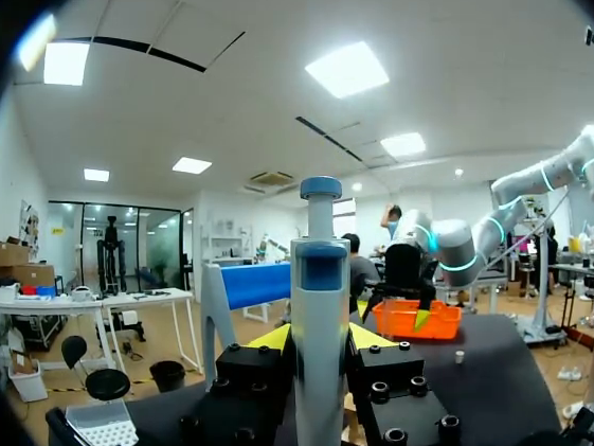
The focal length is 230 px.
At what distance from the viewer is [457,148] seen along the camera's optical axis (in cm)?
297.2

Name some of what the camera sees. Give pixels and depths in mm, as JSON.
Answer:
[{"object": "pipette", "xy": [320, 337], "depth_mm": 83}]

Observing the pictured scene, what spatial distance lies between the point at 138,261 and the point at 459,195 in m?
7.963

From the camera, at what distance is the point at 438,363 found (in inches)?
14.84

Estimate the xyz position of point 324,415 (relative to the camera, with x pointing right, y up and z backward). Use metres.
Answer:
(0.011, -0.092, -0.078)

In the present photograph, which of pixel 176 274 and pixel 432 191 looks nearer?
pixel 432 191

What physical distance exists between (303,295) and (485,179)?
5.891 m

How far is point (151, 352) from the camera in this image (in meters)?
1.804

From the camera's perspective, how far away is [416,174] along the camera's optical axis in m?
4.066

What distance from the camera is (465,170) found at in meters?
3.549

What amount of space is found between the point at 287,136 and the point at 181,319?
10.788 feet

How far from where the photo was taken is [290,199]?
6034mm

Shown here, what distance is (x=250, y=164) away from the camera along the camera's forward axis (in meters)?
3.864

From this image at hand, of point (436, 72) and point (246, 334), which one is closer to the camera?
point (436, 72)

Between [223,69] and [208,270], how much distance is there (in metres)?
2.042

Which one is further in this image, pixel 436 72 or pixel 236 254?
pixel 236 254

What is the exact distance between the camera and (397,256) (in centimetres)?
36.3

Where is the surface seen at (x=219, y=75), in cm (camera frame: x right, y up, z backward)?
(-75.1, 138.7, -169.0)
